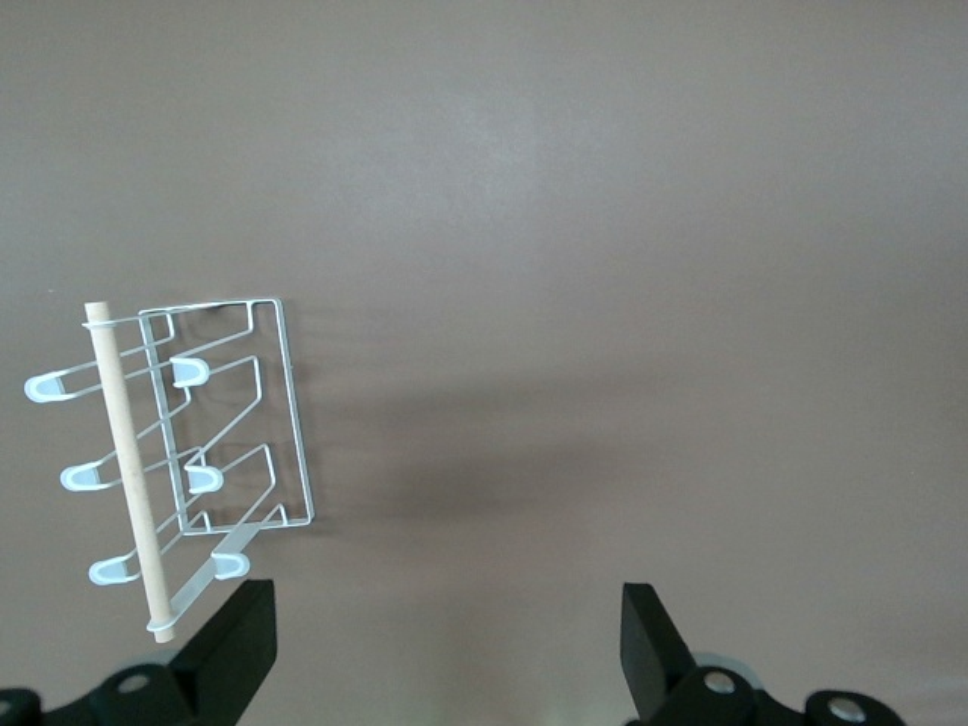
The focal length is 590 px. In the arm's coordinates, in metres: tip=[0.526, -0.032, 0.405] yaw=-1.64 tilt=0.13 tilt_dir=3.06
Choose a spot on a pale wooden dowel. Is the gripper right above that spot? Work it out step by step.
Pale wooden dowel: pixel (102, 333)
Spot straight below the gripper: (478, 340)
Offset right in the image ≈ -0.248 m
Offset up in the image ≈ 0.041 m
Image right, in the arm's axes = (cos(yaw), sin(yaw)) = (cos(-1.64), sin(-1.64)) = (-0.069, -0.998)
Image up, in the arm's axes = (-sin(yaw), cos(yaw)) = (0.998, -0.069)
Move = offset right × image right + offset up × image up = -0.248 × (-0.069, -0.998) + 0.041 × (0.998, -0.069) = (0.058, 0.245) m
Target = tip + move = (0.526, -0.032) + (0.058, 0.245) = (0.584, 0.213) m
Distance to move = √(0.058² + 0.245²) = 0.252 m
Lined up (within 0.02 m)? 0.252 ≥ 0.02, so no
